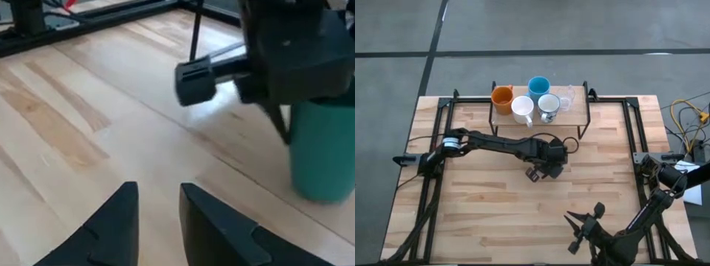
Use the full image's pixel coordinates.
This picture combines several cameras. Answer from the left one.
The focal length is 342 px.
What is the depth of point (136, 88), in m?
0.50
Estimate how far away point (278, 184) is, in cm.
34.3
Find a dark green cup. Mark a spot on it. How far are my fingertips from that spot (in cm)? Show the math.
Where the fingertips would meet: at (168, 195), depth ≈ 10.9 cm
Dark green cup: at (336, 150), depth ≈ 27.5 cm
Forward = object depth − fingertip depth = 27.5 − 10.9 = 16.6 cm
Right of the fingertips ≈ 15.4 cm
Down from the fingertips ≈ -0.8 cm
Distance = √(forward² + right² + down²) = √(16.6² + 15.4² + (-0.8)²) = 22.7 cm
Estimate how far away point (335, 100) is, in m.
0.30
